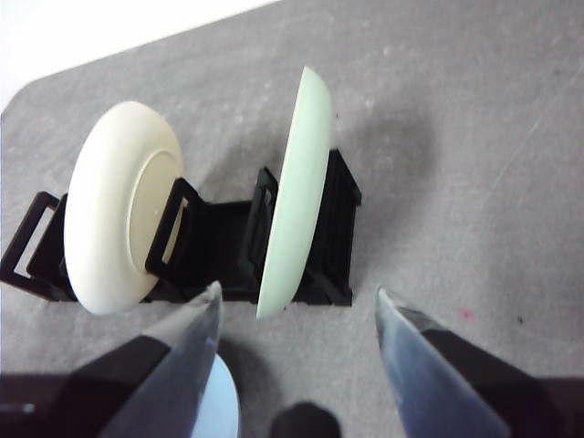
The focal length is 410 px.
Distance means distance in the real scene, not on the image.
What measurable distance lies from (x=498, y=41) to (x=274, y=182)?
11.28 inches

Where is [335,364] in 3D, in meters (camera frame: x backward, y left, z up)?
(-0.343, -0.030, -0.122)

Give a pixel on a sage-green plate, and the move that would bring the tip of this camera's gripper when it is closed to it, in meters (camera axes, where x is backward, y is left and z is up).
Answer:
[297, 192], offset (-0.106, 0.001, 0.041)

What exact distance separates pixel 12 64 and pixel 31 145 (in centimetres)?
26.5

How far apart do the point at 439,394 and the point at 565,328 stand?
0.851 ft

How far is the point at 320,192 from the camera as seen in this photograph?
0.258m

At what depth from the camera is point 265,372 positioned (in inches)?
14.29

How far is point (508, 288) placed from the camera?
31.8cm

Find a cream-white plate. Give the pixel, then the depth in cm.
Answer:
(119, 204), 31.6 cm

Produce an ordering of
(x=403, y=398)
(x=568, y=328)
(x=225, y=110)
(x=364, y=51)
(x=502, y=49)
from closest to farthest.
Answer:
(x=403, y=398)
(x=568, y=328)
(x=502, y=49)
(x=364, y=51)
(x=225, y=110)

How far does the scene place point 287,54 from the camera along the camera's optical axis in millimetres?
588

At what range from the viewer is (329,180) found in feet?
1.121

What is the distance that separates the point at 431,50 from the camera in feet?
1.566

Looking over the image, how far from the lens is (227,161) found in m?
0.525

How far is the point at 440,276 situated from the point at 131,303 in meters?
0.276

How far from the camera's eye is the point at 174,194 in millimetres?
419

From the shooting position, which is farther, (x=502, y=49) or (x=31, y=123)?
(x=31, y=123)

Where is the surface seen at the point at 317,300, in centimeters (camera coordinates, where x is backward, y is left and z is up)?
(-36.8, -1.6, -7.4)

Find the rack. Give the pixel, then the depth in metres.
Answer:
(213, 245), 0.455 metres

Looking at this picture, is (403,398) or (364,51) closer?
(403,398)
